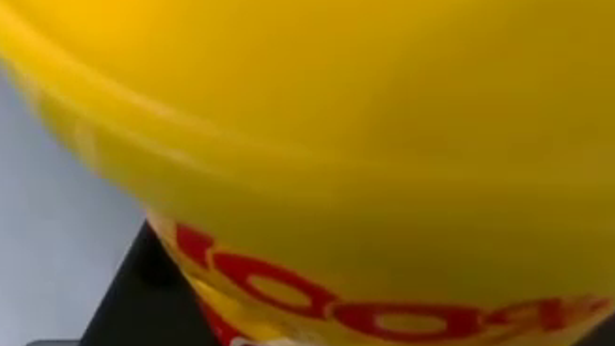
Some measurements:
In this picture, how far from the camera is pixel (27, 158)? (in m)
1.377 m
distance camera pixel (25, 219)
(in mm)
1319 mm
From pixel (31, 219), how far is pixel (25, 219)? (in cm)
1.3 cm
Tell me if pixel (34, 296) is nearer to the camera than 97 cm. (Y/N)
N
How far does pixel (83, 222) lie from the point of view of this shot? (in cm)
130.0 cm
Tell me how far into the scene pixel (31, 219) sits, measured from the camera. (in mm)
1318 mm
